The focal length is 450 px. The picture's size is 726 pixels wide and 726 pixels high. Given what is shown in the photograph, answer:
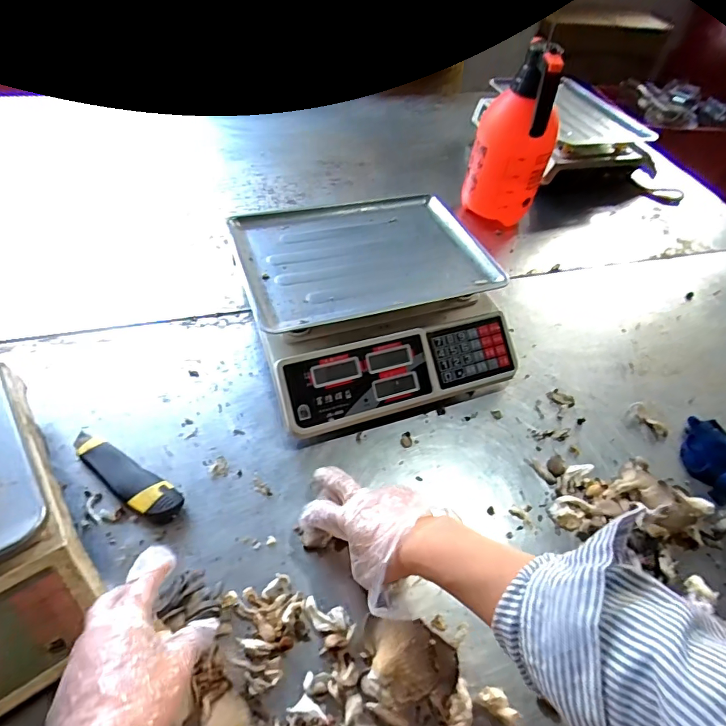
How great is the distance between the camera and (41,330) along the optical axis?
662 millimetres

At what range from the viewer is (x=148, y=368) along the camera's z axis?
601mm

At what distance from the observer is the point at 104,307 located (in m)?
0.72

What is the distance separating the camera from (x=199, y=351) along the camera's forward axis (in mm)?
623

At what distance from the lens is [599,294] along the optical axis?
0.79m

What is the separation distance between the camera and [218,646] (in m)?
0.41

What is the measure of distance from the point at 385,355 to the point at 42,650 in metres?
0.43

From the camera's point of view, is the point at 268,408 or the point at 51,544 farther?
the point at 268,408

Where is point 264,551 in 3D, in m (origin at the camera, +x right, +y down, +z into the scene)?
(-0.102, 0.195, 0.469)

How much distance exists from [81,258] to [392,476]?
0.65 metres

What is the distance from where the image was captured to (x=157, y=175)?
3.028 ft

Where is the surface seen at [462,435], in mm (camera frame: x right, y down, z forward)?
(128, 93, 584)

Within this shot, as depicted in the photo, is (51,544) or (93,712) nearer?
(93,712)

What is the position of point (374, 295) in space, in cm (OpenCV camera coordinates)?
(1.5, -8.6, 57.9)

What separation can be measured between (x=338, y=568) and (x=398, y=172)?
33.31 inches

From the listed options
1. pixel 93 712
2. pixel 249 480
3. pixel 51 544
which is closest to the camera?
pixel 93 712

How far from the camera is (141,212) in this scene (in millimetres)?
853

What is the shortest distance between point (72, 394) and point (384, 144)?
892 mm

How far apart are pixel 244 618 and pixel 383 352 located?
0.32 meters

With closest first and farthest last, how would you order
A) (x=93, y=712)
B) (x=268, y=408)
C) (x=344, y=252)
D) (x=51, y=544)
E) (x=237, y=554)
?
(x=93, y=712) < (x=51, y=544) < (x=237, y=554) < (x=268, y=408) < (x=344, y=252)

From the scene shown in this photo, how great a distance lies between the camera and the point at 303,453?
54.1cm

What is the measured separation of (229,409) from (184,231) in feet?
1.38
